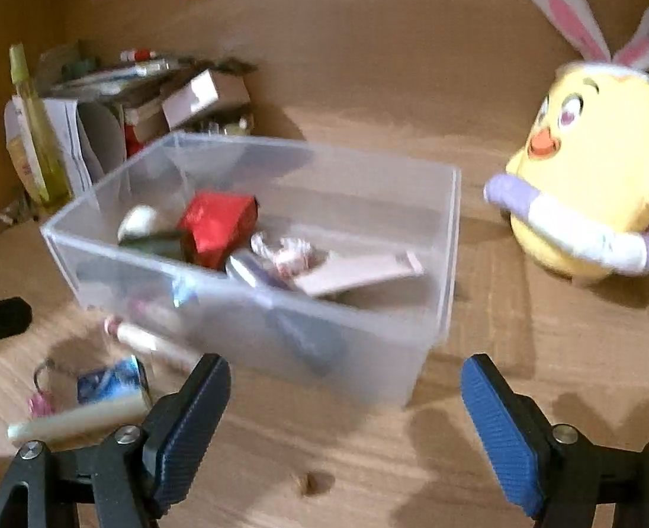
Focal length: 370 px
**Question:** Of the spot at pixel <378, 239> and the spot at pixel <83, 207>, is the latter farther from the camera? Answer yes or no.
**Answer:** No.

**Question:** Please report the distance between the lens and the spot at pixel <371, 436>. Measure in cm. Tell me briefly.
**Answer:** Roughly 18cm.

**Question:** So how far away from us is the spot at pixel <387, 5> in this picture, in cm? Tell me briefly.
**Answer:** Close to 29cm.

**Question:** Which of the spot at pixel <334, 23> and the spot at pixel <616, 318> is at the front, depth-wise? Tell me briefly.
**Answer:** The spot at pixel <616, 318>, it seems.

